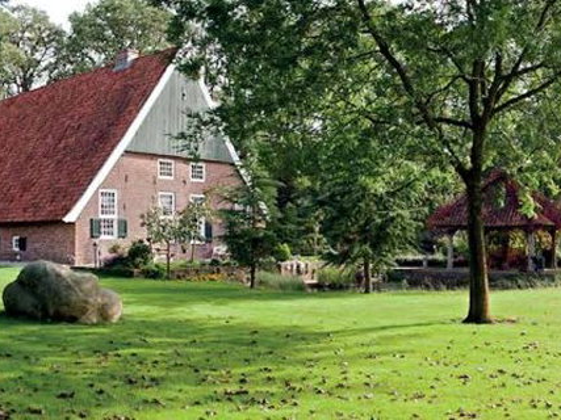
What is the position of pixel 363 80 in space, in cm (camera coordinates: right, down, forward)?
(151, -238, 1534)

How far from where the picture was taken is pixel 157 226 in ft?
99.1

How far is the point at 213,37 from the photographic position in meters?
14.5

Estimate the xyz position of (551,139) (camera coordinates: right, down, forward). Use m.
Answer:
(4.55, -1.19, 14.39)

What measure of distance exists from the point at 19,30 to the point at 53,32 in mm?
2334

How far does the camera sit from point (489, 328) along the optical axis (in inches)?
563

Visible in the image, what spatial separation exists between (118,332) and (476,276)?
21.8ft

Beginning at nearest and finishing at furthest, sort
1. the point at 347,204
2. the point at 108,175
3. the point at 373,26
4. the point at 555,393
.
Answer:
the point at 555,393
the point at 373,26
the point at 347,204
the point at 108,175

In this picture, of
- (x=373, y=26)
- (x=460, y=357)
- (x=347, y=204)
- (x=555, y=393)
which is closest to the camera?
(x=555, y=393)

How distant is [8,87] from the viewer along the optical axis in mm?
57685

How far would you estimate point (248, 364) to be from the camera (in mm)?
10306

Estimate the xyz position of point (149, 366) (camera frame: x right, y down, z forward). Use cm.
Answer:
(-159, 190, 986)

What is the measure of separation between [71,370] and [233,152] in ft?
95.3

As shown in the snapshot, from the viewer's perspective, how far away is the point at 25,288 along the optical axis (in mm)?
14481

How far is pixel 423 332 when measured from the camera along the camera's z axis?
1371 centimetres

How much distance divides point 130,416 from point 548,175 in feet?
34.2

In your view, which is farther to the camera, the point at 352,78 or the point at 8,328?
the point at 352,78

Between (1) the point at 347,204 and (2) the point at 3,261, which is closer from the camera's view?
(1) the point at 347,204

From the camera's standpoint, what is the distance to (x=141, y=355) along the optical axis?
10.8 meters

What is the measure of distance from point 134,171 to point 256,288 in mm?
10666

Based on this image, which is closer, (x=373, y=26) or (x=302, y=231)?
(x=373, y=26)

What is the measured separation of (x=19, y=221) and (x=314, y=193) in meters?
12.7

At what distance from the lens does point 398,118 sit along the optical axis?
1484cm
